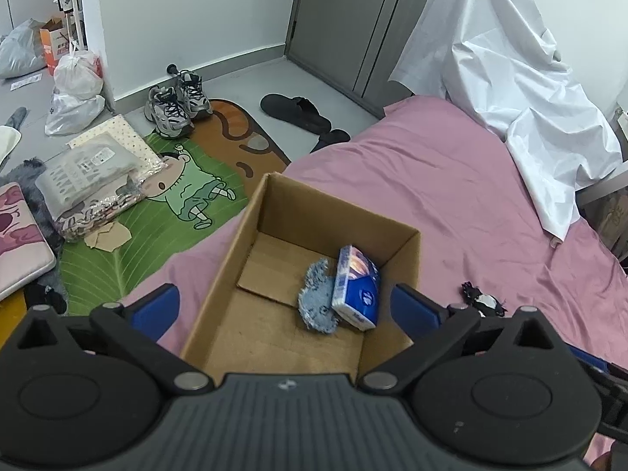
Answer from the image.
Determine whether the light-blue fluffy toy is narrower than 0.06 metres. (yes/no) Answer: yes
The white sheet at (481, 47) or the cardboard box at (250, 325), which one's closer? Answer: the cardboard box
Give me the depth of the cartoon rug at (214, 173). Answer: 0.987 metres
